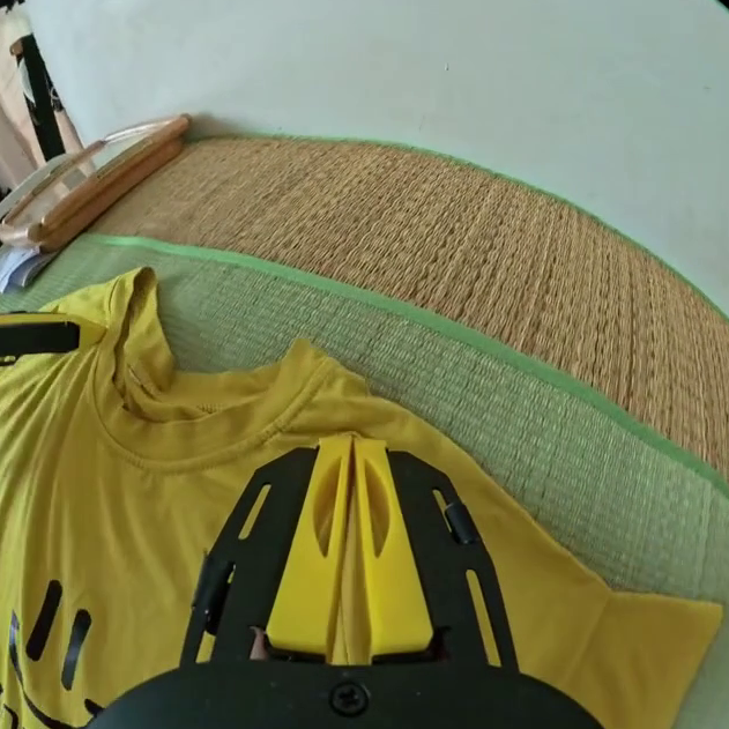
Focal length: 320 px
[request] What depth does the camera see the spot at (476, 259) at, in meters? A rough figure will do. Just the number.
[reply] 0.27
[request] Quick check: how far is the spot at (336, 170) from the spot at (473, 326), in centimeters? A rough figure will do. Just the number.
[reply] 26
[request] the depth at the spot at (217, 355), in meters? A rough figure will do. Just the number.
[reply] 0.23
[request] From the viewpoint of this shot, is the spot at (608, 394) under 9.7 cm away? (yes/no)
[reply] no
